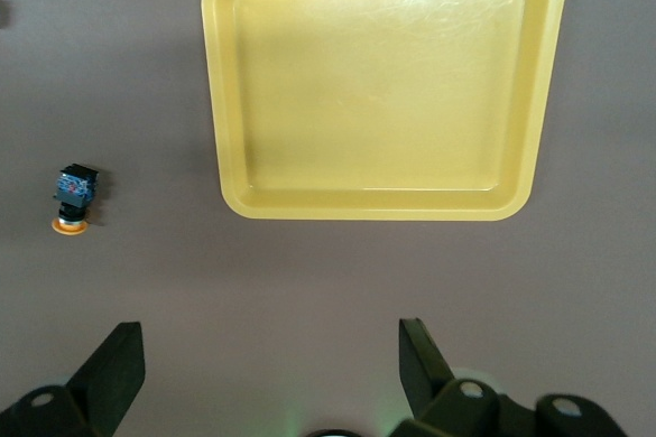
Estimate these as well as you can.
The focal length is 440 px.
The yellow tray at column 225, row 101 is fixed in place; which horizontal direction should the yellow button be shifted to reach it?
[A] left [B] right
B
Should the gripper move down or up in the image if it needs to back off from the yellow tray at column 225, row 101?
[A] up [B] down
B
On screen, must the yellow button move down or up to reach the yellow tray at column 225, row 101?
[A] down [B] up
B
